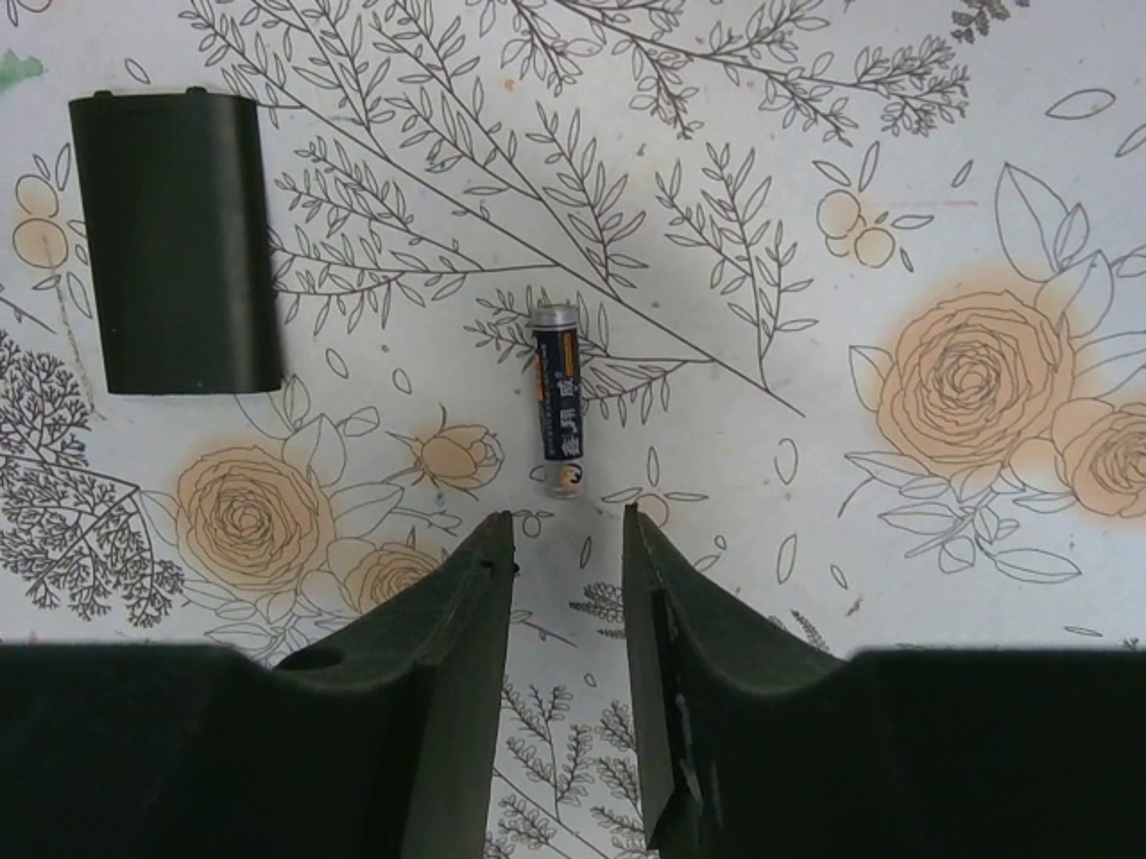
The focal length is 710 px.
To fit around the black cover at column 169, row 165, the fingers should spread 0.039 metres.
